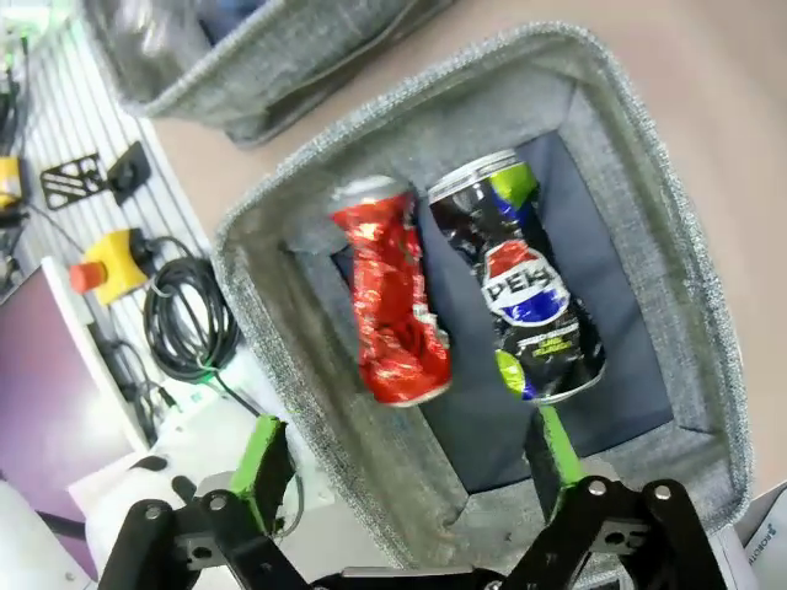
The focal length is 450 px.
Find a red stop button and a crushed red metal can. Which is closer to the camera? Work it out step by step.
Red stop button: pixel (90, 274), depth: about 45.2 cm
Crushed red metal can: pixel (390, 310), depth: about 25.7 cm
Compare the depths: 25.7 < 45.2
Answer: crushed red metal can
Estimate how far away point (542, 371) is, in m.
0.22
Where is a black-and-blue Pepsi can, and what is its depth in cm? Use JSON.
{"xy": [522, 291], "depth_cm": 21.7}
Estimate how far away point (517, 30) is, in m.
0.15
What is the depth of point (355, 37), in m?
0.20
